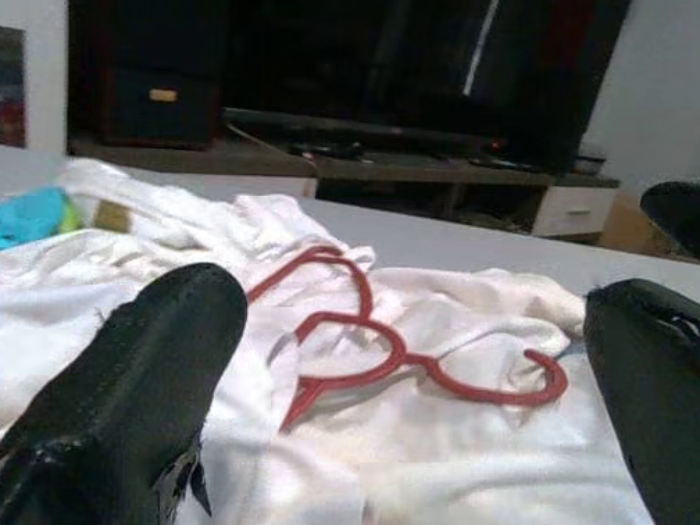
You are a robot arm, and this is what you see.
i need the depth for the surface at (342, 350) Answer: Its depth is about 0.326 meters.
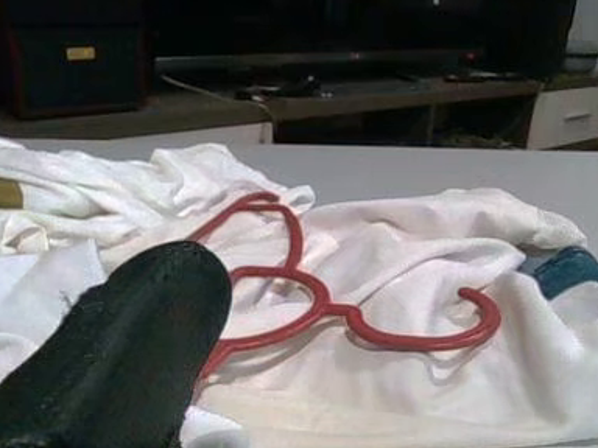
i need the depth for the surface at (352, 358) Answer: Its depth is about 0.275 meters.
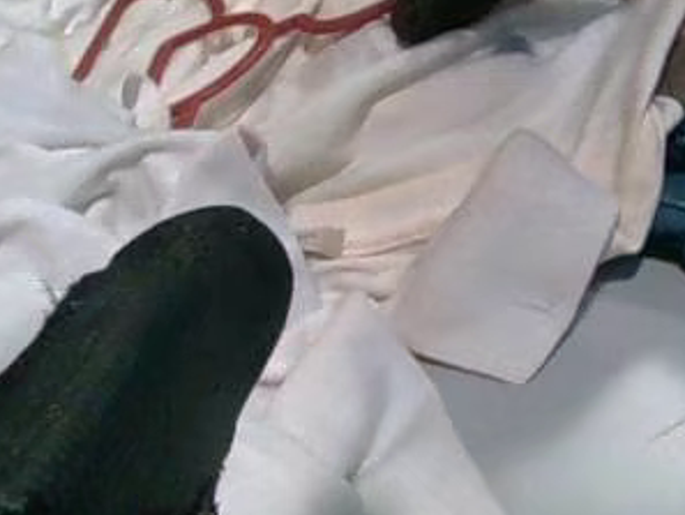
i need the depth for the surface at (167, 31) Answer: Its depth is about 0.494 meters.
